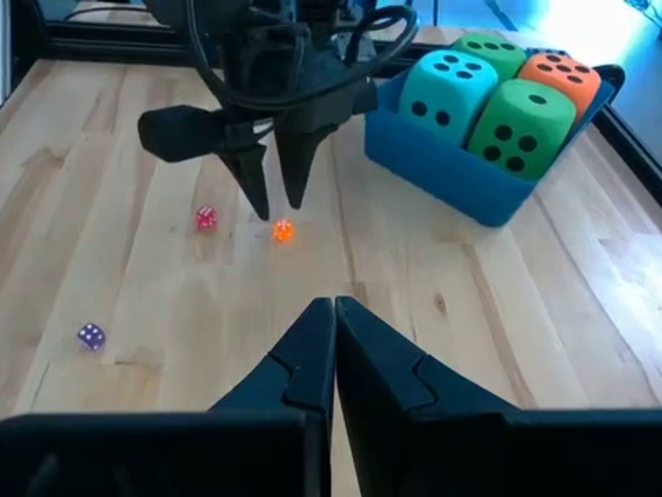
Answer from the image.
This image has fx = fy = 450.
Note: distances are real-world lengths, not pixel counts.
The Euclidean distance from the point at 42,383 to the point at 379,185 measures 34.0 cm.
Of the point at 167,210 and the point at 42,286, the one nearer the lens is the point at 42,286.
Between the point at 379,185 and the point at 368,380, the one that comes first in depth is the point at 368,380.
